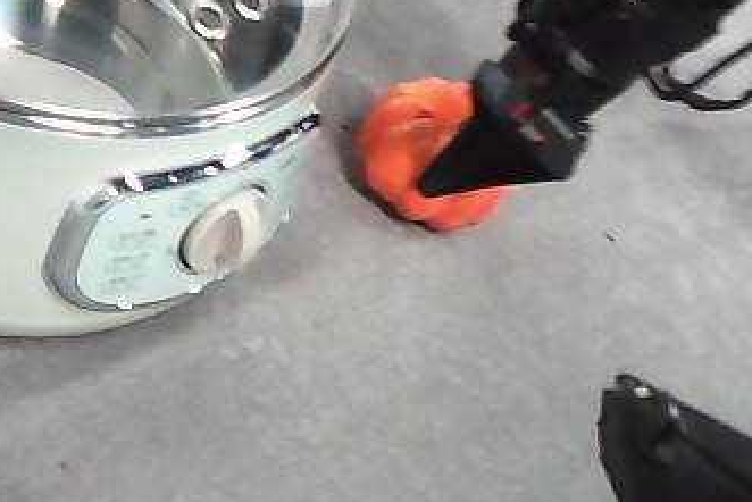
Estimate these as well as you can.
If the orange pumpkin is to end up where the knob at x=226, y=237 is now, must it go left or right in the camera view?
Left

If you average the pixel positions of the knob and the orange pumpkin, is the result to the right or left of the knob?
Right

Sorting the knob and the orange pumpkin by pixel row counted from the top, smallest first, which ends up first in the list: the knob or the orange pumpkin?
The orange pumpkin

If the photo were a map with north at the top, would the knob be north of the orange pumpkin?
No

